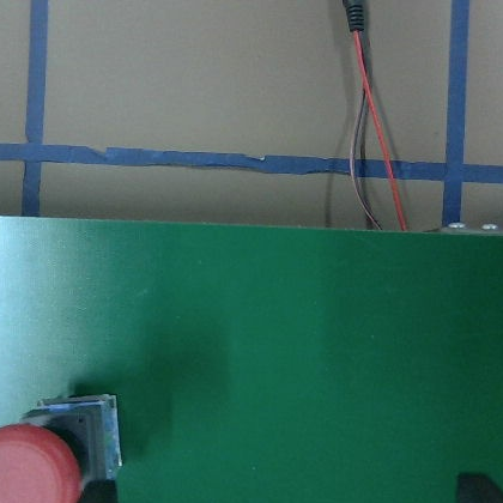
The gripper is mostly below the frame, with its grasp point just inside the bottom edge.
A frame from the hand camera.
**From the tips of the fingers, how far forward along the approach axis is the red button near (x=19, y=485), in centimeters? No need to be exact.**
The red button near (x=19, y=485) is 4 centimeters ahead.

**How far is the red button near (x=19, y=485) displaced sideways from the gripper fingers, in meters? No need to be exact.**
0.09 meters to the left, approximately.

